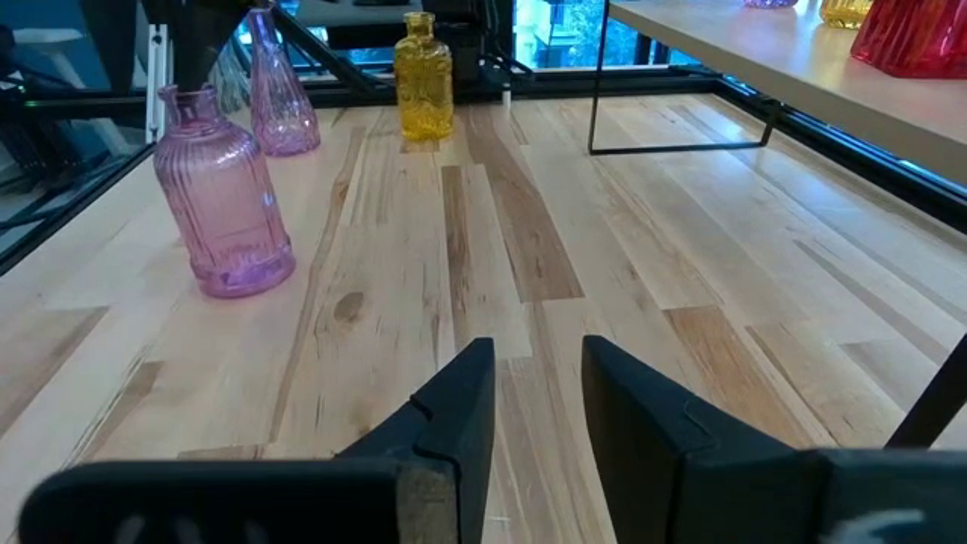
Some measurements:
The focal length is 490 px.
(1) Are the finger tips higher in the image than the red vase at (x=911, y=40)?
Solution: no
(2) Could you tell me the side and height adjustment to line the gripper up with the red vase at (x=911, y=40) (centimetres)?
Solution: right by 17.2 centimeters; up by 7.6 centimeters
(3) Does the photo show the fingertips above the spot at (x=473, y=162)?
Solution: no
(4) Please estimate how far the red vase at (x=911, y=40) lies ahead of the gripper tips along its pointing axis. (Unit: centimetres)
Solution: approximately 14.0 centimeters
